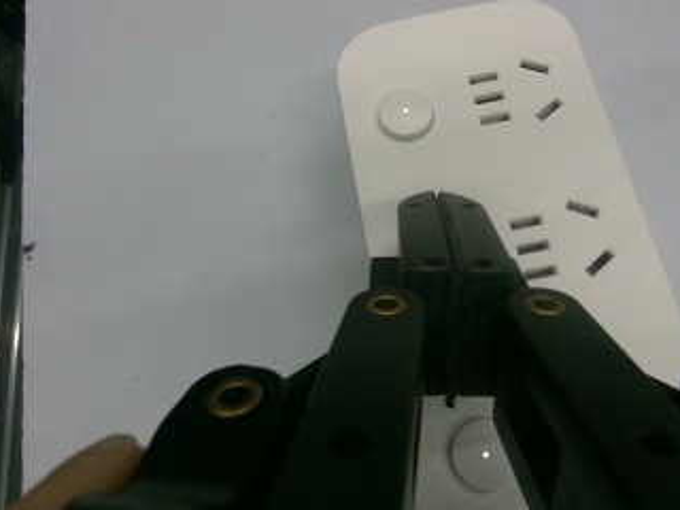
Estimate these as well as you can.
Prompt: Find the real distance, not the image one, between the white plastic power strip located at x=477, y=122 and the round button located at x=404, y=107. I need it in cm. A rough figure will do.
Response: It comes to 2 cm.

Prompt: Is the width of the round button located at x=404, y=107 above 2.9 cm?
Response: No.

